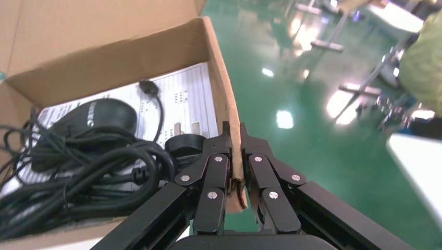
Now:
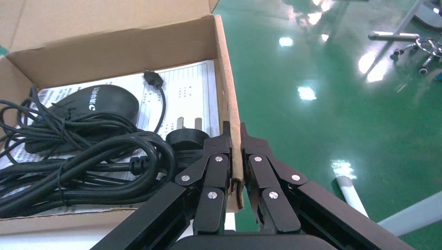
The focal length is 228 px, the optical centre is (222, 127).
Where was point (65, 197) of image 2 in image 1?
moved
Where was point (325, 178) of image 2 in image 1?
hidden
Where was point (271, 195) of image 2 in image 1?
on the gripper
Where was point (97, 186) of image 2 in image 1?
moved
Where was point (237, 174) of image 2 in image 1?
moved
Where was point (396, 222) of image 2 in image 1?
out of view
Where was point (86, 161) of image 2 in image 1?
moved
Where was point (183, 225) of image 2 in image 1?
on the gripper
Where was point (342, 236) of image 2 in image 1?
on the gripper
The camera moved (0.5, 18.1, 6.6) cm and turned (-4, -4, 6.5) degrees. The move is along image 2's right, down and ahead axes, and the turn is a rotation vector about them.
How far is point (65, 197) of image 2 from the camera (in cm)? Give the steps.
In image 1: it moved, so can't triangulate
Estimated depth: about 17.6 cm
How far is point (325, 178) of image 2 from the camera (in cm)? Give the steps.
In image 1: hidden, so can't triangulate
Estimated depth: about 126.1 cm
